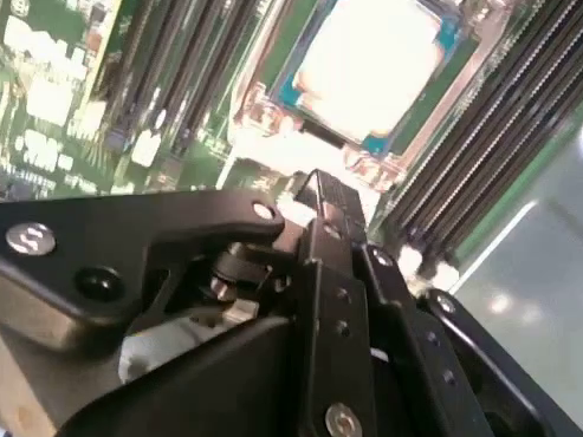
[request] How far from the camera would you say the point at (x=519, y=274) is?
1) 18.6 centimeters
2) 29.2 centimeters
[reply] 1)
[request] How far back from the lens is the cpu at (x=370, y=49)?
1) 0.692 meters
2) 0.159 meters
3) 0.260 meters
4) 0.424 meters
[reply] 2)
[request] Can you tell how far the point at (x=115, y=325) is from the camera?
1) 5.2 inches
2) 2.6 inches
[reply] 2)
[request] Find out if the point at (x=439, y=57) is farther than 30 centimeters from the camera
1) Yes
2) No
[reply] 2)
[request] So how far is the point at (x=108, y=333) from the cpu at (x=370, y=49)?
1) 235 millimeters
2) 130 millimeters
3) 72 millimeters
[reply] 2)
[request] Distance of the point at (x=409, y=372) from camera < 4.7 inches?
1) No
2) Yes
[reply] 2)
